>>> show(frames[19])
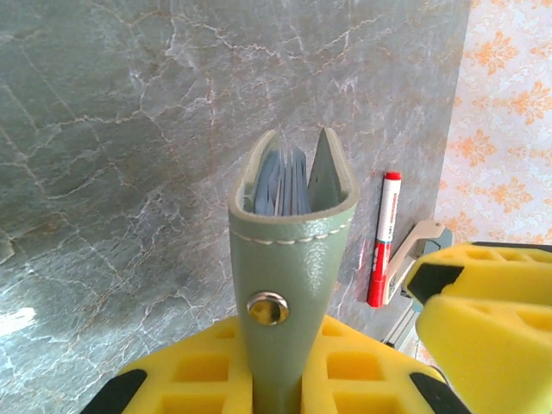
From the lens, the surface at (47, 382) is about 113 mm away.
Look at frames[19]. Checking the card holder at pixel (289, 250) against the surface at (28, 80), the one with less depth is the card holder at pixel (289, 250).
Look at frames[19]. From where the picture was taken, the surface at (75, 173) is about 106 mm away.
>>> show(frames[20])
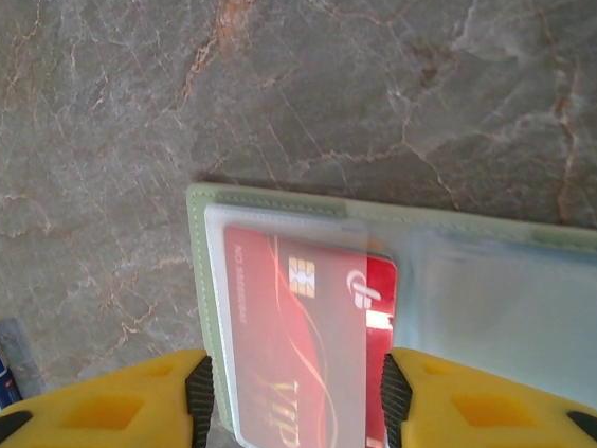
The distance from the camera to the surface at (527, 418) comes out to 64 mm.
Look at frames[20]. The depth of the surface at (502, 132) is 86 mm.
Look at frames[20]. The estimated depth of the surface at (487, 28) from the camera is 81 mm.
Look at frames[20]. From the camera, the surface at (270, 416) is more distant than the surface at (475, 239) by 50 mm.
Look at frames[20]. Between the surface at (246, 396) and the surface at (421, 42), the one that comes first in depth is the surface at (421, 42).
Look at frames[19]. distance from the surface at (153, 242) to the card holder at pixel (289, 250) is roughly 98 mm
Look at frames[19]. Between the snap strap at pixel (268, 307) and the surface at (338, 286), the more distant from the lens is the surface at (338, 286).
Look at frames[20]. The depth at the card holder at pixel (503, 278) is 94 mm.
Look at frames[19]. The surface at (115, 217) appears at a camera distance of 120 mm.
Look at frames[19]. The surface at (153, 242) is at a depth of 135 mm.
